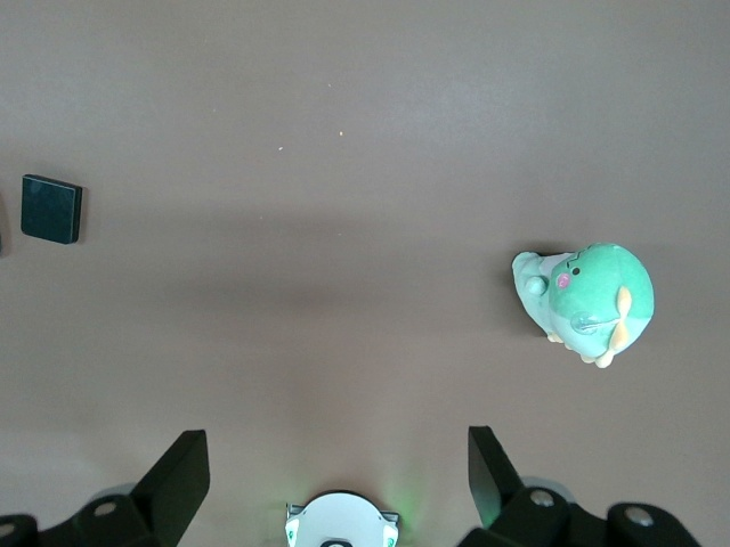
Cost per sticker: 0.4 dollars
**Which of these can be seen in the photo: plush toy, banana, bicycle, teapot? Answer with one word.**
Plush

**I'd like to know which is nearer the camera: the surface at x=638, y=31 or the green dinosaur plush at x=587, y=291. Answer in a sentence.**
Comparing how far the surface at x=638, y=31 and the green dinosaur plush at x=587, y=291 are from the camera, the nearer is the green dinosaur plush at x=587, y=291.

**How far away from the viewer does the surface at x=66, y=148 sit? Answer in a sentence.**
The camera is separated from the surface at x=66, y=148 by 0.595 m.

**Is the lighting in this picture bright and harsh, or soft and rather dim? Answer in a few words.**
Soft and rather dim

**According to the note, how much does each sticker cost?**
Each sticker costs 0.4 dollars.

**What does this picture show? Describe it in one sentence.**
A green plush dinosaur and a dark square block sit on a plain grey-brown surface, with black gripper fingers and a white rounded device at the bottom edge.

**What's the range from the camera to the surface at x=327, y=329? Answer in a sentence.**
Relative to the camera, the surface at x=327, y=329 sits at a depth of 0.650 m.

